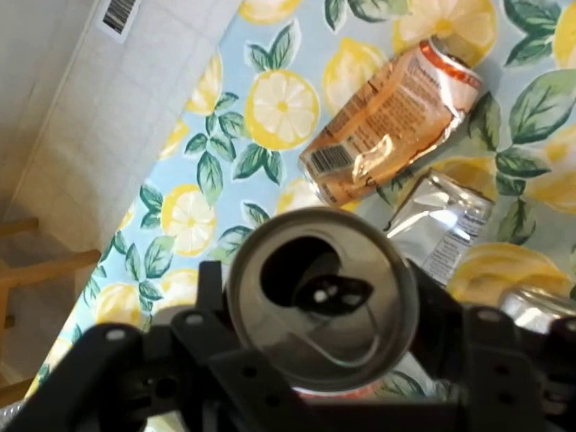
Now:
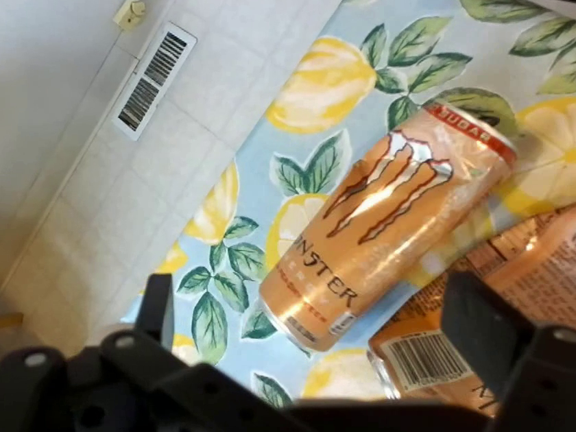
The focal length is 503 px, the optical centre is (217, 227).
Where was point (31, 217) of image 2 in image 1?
[33, 127]
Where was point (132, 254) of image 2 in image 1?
[131, 153]
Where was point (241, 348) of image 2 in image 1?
[233, 187]
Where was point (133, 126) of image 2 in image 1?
[118, 29]
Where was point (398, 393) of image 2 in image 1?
[328, 187]
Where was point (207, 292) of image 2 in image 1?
[206, 151]
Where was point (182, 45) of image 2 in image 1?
out of view
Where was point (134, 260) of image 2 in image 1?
[134, 158]
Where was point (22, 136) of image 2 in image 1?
[14, 49]
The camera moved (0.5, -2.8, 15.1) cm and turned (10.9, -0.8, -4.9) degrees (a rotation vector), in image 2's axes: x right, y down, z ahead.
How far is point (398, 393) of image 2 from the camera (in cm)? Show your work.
Same point in image 1: (328, 187)
Lens distortion: small
With the camera's turn undone = (328, 187) rotated by (-10.9, 0.8, 4.9) degrees = (335, 293)
Shift in y = 293 - 393 = -100 px
Pixels from centre = 293 - 227 = 66 px
Depth = (focal length * move down - pixels from centre * move ahead) / shift = (503 * (-2.8) - 66 * 15.1) / (-100) = (-1408.4 - 996.6) / (-100) = -2405 / (-100) = 24.1 cm
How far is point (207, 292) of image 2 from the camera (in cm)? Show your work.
Same point in image 1: (206, 151)
Lens distortion: small
With the camera's turn undone = (206, 151) rotated by (-10.9, 0.8, 4.9) degrees = (216, 247)
Shift in y = 247 - 292 = -45 px
Pixels from centre = 247 - 227 = 20 px
Depth = (focal length * move down - pixels from centre * move ahead) / shift = (503 * (-2.8) - 20 * 15.1) / (-45) = (-1408.4 - 302) / (-45) = -1710.4 / (-45) = 38.0 cm
